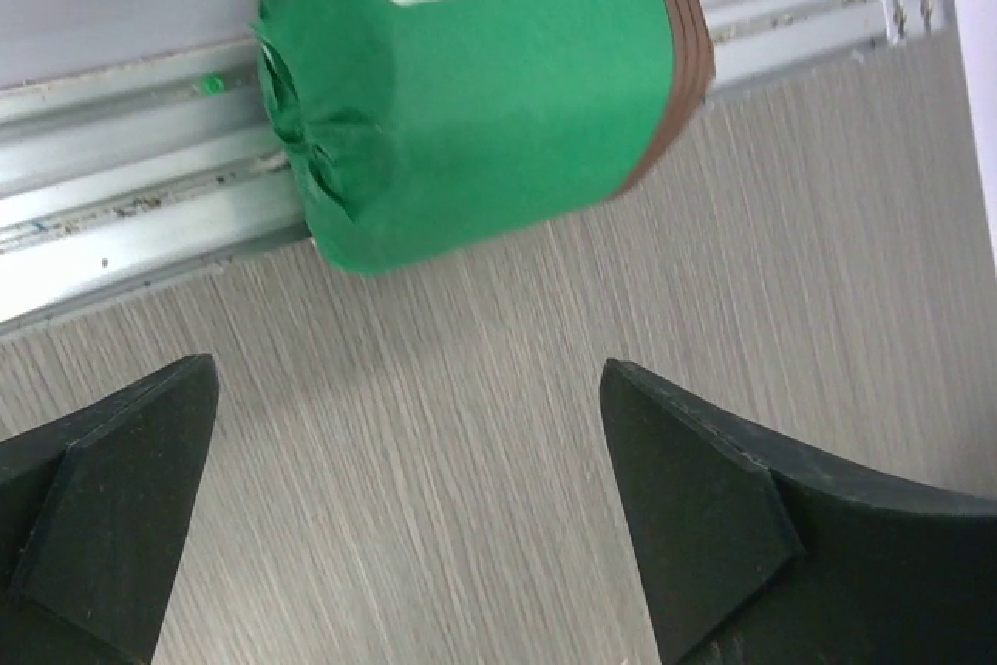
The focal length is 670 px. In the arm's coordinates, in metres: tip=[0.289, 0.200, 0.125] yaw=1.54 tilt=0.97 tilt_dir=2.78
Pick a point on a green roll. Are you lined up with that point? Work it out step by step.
Green roll: pixel (484, 93)
Where the gripper would land, going straight down: (280, 351)
Offset right in the picture ≈ 0.029 m
Offset up in the picture ≈ 0.072 m
Picture right, in the arm's axes = (cos(yaw), sin(yaw)) = (cos(1.54), sin(1.54)) = (0.031, 1.000)
Picture up, in the arm's axes = (-sin(yaw), cos(yaw)) = (-1.000, 0.031)
Move = offset right * picture right + offset up * picture up = 0.029 * (0.031, 1.000) + 0.072 * (-1.000, 0.031) = (-0.071, 0.031) m
New position = tip + move = (0.289, 0.200) + (-0.071, 0.031) = (0.218, 0.231) m
Distance to move = sqrt((-0.071)^2 + 0.031^2) = 0.077 m
Lined up (within 0.02 m)? 0.077 >= 0.02, so no
